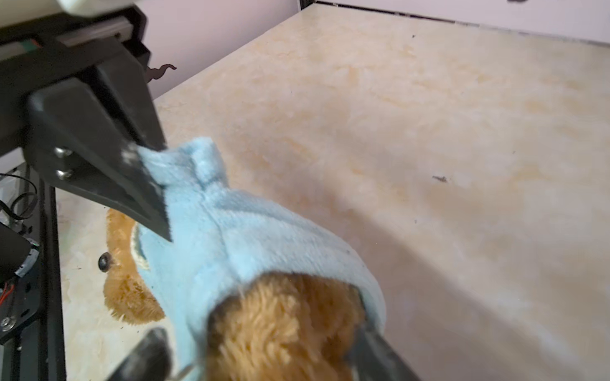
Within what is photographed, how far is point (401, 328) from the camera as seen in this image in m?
0.242

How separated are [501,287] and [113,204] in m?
0.285

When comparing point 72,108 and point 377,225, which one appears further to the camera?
point 377,225

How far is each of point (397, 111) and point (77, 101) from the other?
0.379 m

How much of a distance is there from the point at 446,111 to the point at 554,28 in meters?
0.236

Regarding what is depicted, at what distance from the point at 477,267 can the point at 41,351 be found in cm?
43.0

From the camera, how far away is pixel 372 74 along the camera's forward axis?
47.1cm

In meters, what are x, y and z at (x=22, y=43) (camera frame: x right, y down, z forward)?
(-0.108, -0.053, 0.090)

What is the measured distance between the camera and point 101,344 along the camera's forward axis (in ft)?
0.855

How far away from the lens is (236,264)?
101 millimetres

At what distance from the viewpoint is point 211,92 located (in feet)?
1.748

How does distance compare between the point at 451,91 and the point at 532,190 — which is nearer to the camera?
the point at 532,190

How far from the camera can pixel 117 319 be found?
0.899 feet

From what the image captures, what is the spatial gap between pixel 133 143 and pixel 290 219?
78 mm

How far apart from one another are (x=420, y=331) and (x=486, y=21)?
0.510 m

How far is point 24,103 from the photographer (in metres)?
0.088

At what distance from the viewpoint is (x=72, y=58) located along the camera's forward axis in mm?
101

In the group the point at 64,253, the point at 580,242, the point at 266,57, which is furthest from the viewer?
the point at 266,57

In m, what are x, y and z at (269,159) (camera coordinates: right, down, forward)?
(-0.051, -0.041, 0.386)

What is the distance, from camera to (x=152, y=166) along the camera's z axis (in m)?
0.116

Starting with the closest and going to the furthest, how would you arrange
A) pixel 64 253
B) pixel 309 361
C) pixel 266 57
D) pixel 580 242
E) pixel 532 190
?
pixel 309 361
pixel 580 242
pixel 532 190
pixel 64 253
pixel 266 57

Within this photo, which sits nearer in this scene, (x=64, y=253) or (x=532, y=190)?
(x=532, y=190)

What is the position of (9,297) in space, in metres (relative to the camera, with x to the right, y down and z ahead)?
(-0.358, 0.124, 0.293)
